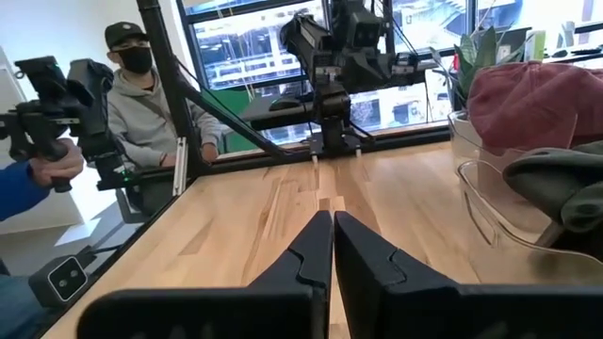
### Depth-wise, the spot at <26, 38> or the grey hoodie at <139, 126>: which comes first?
It looks like the grey hoodie at <139, 126> is nearer.

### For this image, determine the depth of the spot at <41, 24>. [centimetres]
About 232.8 cm.

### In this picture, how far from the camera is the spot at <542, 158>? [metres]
It's roughly 0.239 m from the lens.

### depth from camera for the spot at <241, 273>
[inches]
Depth: 15.3 in.

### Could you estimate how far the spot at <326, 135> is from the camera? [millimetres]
The depth is 744 mm.

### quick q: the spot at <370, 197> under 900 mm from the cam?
Yes

